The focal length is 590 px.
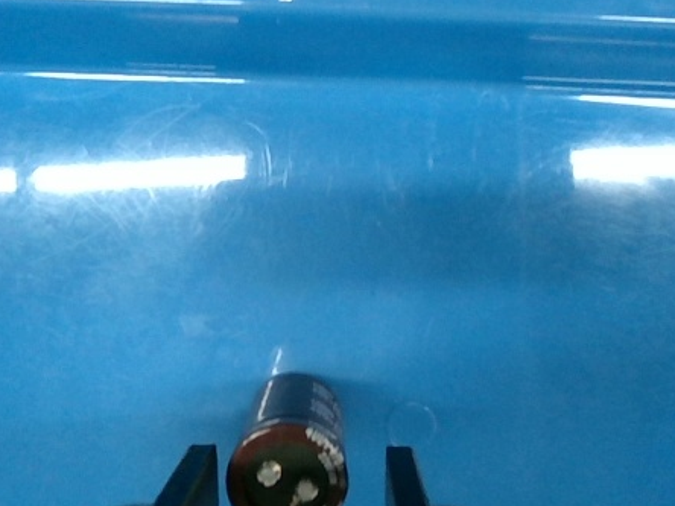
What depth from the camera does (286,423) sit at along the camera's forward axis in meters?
0.14

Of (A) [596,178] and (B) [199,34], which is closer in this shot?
(B) [199,34]

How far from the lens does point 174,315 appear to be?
0.609ft

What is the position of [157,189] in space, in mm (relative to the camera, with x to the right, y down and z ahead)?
(-55, -20, 182)

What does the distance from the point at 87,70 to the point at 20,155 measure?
33mm

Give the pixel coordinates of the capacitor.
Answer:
[289,455]

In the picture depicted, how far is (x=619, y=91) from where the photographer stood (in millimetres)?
183

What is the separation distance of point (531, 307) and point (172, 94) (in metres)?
0.13

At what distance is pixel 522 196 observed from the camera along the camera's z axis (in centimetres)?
18.5

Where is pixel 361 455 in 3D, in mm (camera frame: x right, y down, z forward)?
(8, 67, 191)

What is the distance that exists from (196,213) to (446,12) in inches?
3.61

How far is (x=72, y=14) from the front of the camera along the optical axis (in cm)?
15.7

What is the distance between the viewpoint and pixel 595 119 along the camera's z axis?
18.4 cm

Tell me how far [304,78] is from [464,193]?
0.198 feet

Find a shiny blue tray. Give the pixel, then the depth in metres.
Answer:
(28, 286), 0.183 metres

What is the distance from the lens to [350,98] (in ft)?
0.59

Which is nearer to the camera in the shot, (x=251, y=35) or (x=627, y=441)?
(x=251, y=35)

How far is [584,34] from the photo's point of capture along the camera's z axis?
160 mm

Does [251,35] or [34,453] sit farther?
[34,453]
